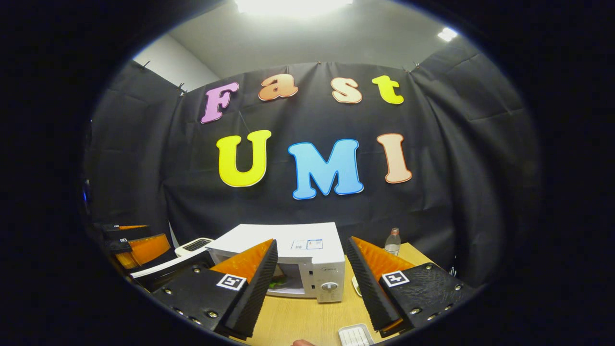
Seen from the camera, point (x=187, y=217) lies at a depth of sixty-four centimetres.
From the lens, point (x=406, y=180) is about sixty-seven centimetres away.
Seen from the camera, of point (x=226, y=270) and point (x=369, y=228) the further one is point (x=369, y=228).
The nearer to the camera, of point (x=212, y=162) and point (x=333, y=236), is point (x=333, y=236).
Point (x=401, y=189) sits sixty-six centimetres from the camera.
